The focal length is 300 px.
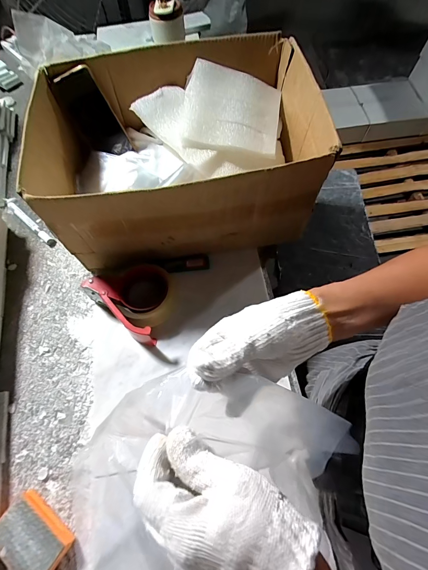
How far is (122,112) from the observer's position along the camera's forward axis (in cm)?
58.9

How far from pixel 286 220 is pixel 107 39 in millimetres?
952

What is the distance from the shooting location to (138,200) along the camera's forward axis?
38.7 cm

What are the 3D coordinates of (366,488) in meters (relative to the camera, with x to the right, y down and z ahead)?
(0.124, 0.165, 0.242)

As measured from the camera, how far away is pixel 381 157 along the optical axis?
1463mm

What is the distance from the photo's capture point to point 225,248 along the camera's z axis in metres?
0.553

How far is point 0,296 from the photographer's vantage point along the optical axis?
534mm

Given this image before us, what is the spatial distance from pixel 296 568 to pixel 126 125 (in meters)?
0.693

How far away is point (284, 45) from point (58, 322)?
62.3 centimetres

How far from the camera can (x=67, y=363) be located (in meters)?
0.502

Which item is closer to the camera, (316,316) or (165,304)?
(316,316)

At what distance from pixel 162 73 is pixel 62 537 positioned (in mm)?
739

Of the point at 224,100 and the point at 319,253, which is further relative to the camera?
the point at 319,253

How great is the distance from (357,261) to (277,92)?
1.384ft

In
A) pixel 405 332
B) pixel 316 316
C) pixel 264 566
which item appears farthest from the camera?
pixel 316 316

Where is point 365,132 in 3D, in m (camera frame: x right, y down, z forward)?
(0.731, -0.741, 1.447)

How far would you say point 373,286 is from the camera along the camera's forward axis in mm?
293

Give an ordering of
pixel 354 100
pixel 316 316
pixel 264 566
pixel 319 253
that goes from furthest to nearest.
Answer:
pixel 354 100, pixel 319 253, pixel 316 316, pixel 264 566

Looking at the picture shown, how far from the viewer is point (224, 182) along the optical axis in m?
0.383

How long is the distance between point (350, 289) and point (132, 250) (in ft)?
1.163

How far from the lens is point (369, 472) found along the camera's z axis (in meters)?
0.245

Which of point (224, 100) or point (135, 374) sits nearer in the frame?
point (135, 374)

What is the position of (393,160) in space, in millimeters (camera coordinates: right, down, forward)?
(879, -609, 1462)
